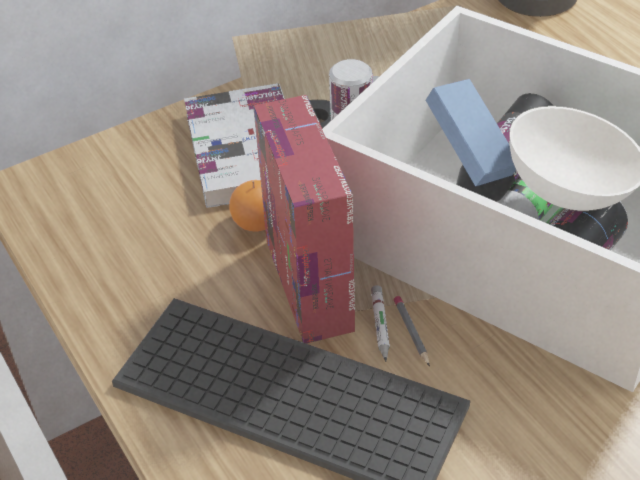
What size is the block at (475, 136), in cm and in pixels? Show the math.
Physical span ≈ 12.5 cm
Opposite edges: (445, 85), (499, 178)
Span in the image = √((499 - 445)² + (178 - 85)²) = 108 px
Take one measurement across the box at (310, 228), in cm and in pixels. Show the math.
Physical span ≈ 26.7 cm
Opposite edges: (297, 97), (321, 339)
Span in the image = √((321 - 297)² + (339 - 97)²) = 243 px
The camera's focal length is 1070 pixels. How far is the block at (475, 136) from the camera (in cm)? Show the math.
Depth = focal length · physical span / span in the image = 1070 · 12.5 / 108 = 123.8 cm
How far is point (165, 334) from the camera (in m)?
1.182
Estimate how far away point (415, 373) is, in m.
1.153
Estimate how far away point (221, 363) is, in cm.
115.3
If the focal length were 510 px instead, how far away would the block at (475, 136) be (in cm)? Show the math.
Depth = focal length · physical span / span in the image = 510 · 12.5 / 108 = 59.0 cm
